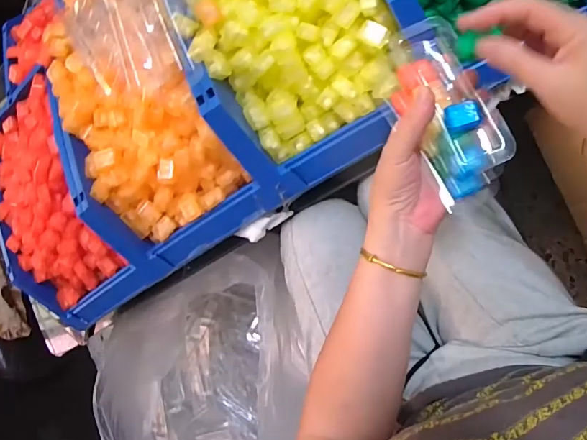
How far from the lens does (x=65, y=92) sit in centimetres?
45.8

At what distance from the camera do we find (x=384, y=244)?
0.35 m

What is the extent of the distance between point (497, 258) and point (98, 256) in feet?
1.62

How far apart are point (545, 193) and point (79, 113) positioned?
2.769 feet

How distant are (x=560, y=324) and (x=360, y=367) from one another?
0.801 feet

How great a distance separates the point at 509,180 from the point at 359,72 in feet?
1.82

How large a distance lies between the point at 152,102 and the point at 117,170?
0.295 ft

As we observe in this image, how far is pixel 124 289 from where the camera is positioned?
0.55 meters

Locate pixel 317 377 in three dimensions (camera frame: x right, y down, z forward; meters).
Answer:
(0.016, 0.139, 0.375)

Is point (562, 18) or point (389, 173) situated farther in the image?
point (389, 173)

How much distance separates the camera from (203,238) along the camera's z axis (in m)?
0.50

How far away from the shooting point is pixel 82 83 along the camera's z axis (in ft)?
1.51

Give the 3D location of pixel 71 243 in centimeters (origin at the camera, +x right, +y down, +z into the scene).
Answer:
(-29.6, 3.1, 52.5)

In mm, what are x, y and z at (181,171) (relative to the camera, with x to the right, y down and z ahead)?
(-121, -50, 457)

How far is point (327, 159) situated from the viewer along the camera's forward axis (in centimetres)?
45.3

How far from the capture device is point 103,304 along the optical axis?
1.874 ft

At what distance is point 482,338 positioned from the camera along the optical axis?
0.45m

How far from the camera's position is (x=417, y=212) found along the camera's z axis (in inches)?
13.52

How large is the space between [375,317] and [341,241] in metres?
0.15
